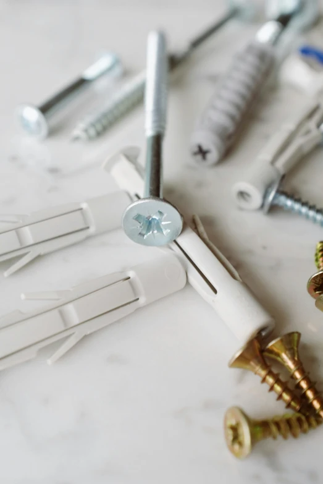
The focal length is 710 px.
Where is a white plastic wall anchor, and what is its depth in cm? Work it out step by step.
Location: (204, 265)
Edge pixels: (113, 156), (264, 334)
Size in the image = √((264 - 113)² + (334 - 156)²) = 233 px
True size ≈ 3.9 cm
Distance = focal length · true size / size in the image = 710 · 3.9 / 233 = 11.9 cm
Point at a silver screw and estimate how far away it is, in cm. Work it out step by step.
Location: (154, 208)
Edge pixels: (152, 245), (157, 31)
Size in the image = √((157 - 152)² + (245 - 31)²) = 214 px
True size ≈ 3.7 cm
Distance = focal length · true size / size in the image = 710 · 3.7 / 214 = 12.3 cm
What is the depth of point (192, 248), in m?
0.122
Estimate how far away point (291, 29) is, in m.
0.177
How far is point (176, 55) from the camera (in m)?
0.168
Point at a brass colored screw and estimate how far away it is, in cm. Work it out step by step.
Location: (265, 373)
Edge pixels: (241, 349), (304, 412)
Size in the image = √((304 - 241)² + (412 - 349)²) = 89 px
True size ≈ 1.4 cm
Distance = focal length · true size / size in the image = 710 · 1.4 / 89 = 11.2 cm
